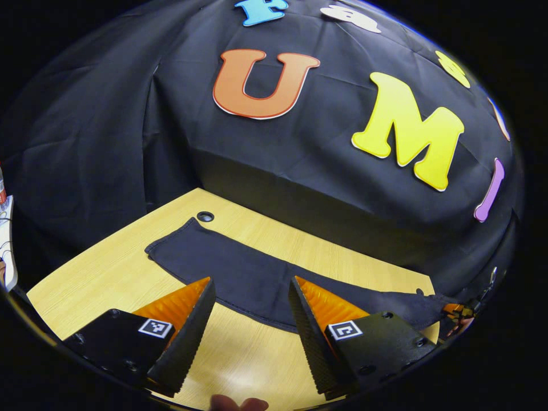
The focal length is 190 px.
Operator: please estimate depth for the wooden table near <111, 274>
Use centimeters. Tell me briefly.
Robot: Measured from the camera, the wooden table near <111, 274> is 24.5 centimeters away.
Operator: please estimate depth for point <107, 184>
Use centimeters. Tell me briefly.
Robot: Measured from the camera, point <107, 184> is 48.4 centimeters away.
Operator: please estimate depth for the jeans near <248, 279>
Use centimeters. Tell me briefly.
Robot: Measured from the camera, the jeans near <248, 279> is 35.3 centimeters away.
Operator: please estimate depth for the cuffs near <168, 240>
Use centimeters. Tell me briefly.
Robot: Measured from the camera, the cuffs near <168, 240> is 37.4 centimeters away.
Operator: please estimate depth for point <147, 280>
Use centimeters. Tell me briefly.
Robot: Measured from the camera, point <147, 280> is 27.5 centimeters away.
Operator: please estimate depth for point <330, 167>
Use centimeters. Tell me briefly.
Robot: Measured from the camera, point <330, 167> is 45.6 centimeters away.
